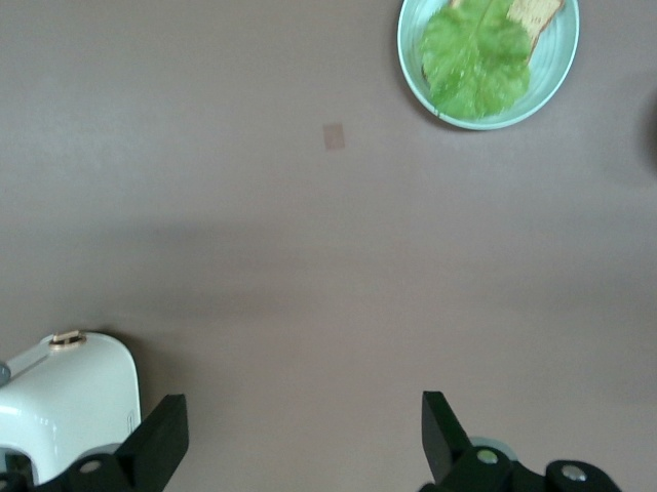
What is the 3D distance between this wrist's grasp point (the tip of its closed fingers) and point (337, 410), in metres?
0.42

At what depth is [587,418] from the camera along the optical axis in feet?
1.79

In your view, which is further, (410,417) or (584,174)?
(410,417)

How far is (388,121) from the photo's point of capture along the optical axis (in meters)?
0.47

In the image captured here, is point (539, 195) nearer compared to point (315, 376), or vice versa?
point (539, 195)

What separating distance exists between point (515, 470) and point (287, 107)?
0.45m

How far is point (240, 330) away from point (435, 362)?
0.867 feet

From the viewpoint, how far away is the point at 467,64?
427 mm

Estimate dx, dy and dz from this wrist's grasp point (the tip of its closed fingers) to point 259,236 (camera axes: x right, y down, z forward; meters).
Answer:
(-0.081, -0.080, 0.339)

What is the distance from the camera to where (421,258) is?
0.51m

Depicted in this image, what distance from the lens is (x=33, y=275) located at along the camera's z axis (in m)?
0.52

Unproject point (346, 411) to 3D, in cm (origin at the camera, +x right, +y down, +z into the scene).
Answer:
(2.0, 22.3, 54.9)

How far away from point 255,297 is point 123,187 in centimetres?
21.5

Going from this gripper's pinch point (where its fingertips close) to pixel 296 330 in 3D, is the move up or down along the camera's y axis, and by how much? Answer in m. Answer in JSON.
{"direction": "down", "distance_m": 0.044}

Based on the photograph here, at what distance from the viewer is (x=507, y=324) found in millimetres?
521

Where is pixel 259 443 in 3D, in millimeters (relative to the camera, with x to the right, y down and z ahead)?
(-103, 274, 561)

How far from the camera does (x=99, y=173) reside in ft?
1.61

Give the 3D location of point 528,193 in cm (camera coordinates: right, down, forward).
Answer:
(24.2, -7.1, 48.8)

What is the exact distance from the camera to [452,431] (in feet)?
0.39

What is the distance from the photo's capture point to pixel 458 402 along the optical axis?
0.54m

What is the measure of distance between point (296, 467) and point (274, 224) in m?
0.35

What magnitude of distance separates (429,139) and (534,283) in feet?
0.75

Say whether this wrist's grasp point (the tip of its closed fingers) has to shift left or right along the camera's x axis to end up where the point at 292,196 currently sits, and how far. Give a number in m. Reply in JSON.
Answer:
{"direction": "left", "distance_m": 0.039}

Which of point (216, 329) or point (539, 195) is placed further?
point (216, 329)

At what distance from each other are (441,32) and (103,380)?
0.55 m
